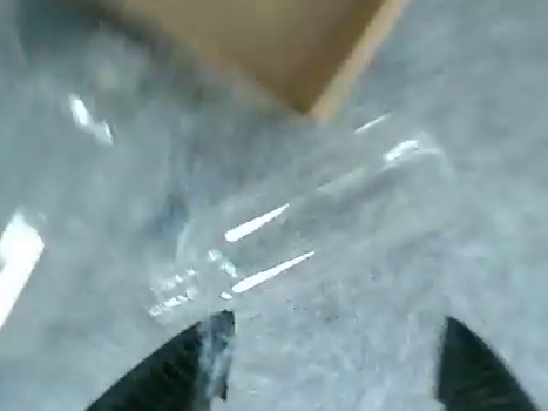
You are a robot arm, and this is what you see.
- i need the depth for the surface at (9, 288)
Measure in inches.
- 8.0 in
- What is the distance between the camera and the surface at (148, 153) in inches?
- 7.8 in
- For this image, determine the depth of the surface at (93, 388). Measure in inches.
- 8.4 in
